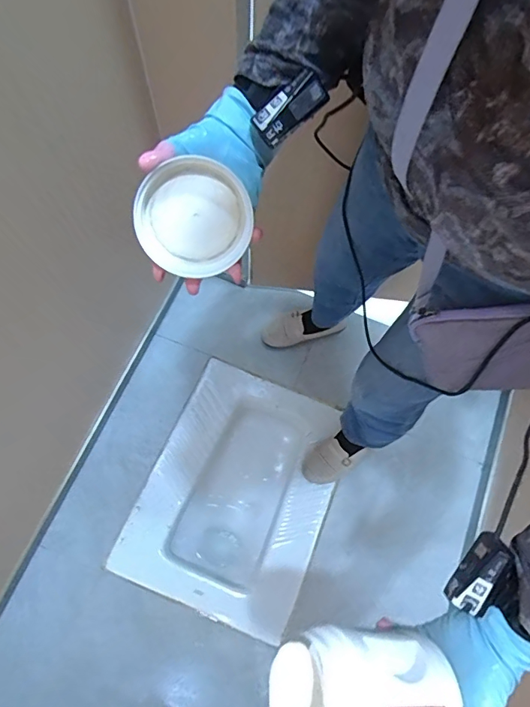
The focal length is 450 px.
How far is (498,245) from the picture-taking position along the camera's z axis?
10.90 inches

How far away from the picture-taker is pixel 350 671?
379mm

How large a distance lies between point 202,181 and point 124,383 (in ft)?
2.931

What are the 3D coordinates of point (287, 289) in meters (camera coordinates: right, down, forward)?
(0.062, -0.180, 1.271)

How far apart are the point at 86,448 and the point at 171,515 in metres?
0.282

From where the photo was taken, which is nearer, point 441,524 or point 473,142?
point 473,142

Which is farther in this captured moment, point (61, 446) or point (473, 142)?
point (61, 446)

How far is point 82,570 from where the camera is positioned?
3.561 ft

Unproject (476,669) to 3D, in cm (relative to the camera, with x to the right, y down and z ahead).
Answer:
(19.1, 28.6, 40.9)

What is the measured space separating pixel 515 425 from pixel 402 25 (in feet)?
3.511

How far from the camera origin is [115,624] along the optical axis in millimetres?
1046

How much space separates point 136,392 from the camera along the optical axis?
1222 millimetres

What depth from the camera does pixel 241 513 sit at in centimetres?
120.3

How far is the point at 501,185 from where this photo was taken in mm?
242

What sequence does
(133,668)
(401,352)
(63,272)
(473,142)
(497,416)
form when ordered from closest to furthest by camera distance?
(473,142)
(401,352)
(63,272)
(133,668)
(497,416)

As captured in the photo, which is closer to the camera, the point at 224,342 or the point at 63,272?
the point at 63,272

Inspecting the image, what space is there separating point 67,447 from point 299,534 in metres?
0.630

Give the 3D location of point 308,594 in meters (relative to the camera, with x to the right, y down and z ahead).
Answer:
(0.104, 0.570, 1.068)

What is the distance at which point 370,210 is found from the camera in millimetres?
661

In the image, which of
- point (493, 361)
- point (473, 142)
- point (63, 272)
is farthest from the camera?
point (63, 272)

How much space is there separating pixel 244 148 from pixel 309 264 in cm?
83.0

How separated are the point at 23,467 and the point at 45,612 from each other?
0.332 metres

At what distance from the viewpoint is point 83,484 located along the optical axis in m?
1.156
